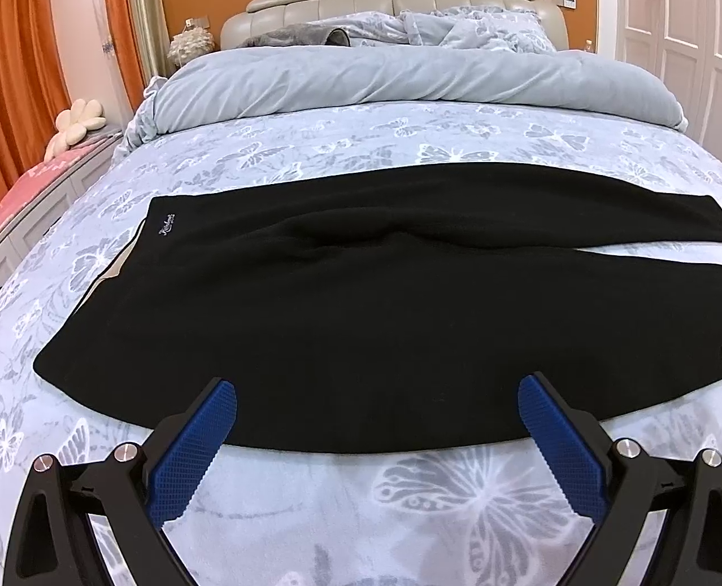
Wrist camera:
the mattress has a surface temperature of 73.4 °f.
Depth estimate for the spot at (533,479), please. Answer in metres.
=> Its depth is about 0.172 m.
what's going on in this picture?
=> a gripper with two blue-padded fingers is held over a bed where a piece of dark clothing is laid out flat.
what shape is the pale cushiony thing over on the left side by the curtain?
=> it's shaped like a flower with rounded petals.
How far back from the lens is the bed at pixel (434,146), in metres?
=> The bed at pixel (434,146) sits about 0.537 m away.
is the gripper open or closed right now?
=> wide open
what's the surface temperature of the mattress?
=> the mattress surface is at 73.4 °f.
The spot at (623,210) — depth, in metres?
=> The camera is 0.337 m from the spot at (623,210).
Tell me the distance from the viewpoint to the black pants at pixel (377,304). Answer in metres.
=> Maybe 0.275 m.
